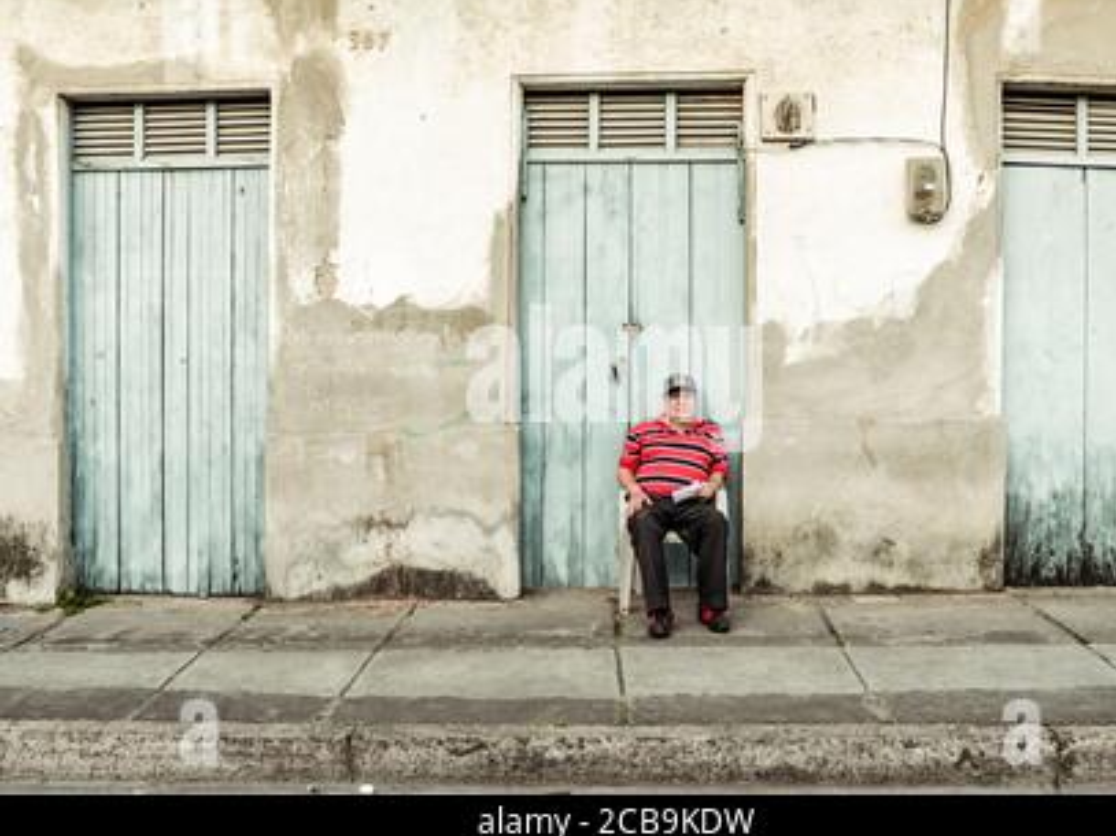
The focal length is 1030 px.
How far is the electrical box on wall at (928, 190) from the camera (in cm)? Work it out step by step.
Edge pixels: (927, 156), (928, 224)
Physical size: about 41.4 cm
Size in pixels = sqrt((928 - 927)^2 + (224 - 156)^2) = 68 px
Depth = focal length * physical size / size in pixels = 1030 * 41.4 / 68 = 627.1 cm
